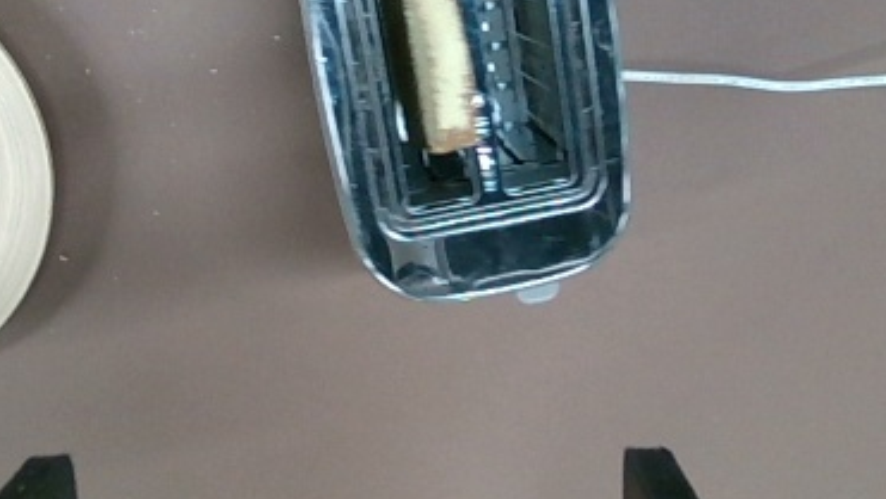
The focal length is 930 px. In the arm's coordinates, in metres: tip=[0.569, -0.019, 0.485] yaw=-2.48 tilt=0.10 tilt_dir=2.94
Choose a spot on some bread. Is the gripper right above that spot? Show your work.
Bread: pixel (435, 46)
Going straight down, the gripper lands at: (347, 131)
Gap right in the picture ≈ 0.046 m
Gap up in the picture ≈ 0.043 m
Picture right, in the arm's axes = (cos(yaw), sin(yaw)) = (cos(-2.48), sin(-2.48)) = (-0.789, -0.614)
Picture up, in the arm's axes = (-sin(yaw), cos(yaw)) = (0.614, -0.789)
Move = gap right * picture right + gap up * picture up = 0.046 * (-0.789, -0.614) + 0.043 * (0.614, -0.789) = (-0.010, -0.062) m
New position = tip + move = (0.569, -0.019) + (-0.010, -0.062) = (0.559, -0.081) m
Distance to move = sqrt((-0.010)^2 + (-0.062)^2) = 0.063 m
Lined up (within 0.02 m)? 0.063 >= 0.02, so no
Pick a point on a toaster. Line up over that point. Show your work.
Toaster: pixel (462, 84)
Going straight down, the gripper lands at: (347, 131)
Gap right in the picture ≈ 0.058 m
Gap up in the picture ≈ 0.023 m
Picture right, in the arm's axes = (cos(yaw), sin(yaw)) = (cos(-2.48), sin(-2.48)) = (-0.789, -0.614)
Picture up, in the arm's axes = (-sin(yaw), cos(yaw)) = (0.614, -0.789)
Move = gap right * picture right + gap up * picture up = 0.058 * (-0.789, -0.614) + 0.023 * (0.614, -0.789) = (-0.032, -0.054) m
New position = tip + move = (0.569, -0.019) + (-0.032, -0.054) = (0.537, -0.073) m
Distance to move = sqrt((-0.032)^2 + (-0.054)^2) = 0.063 m
Lined up before the move (within 0.02 m)? 0.063 >= 0.02, so no
